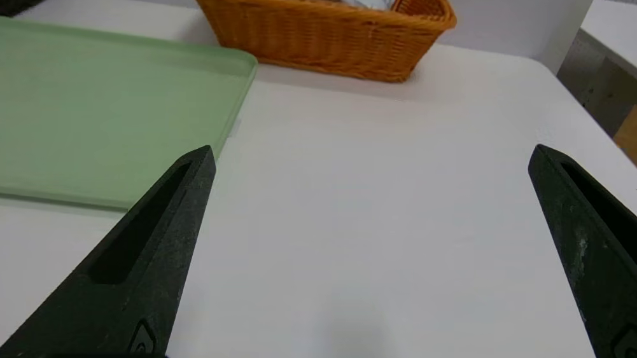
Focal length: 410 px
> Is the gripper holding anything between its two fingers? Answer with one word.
No
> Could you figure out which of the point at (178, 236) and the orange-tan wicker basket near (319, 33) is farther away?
The orange-tan wicker basket near (319, 33)
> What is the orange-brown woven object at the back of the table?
It is a wicker basket.
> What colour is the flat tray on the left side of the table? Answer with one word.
Green
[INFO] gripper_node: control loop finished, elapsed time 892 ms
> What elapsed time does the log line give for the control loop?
The log line gives an elapsed time of 892 ms.
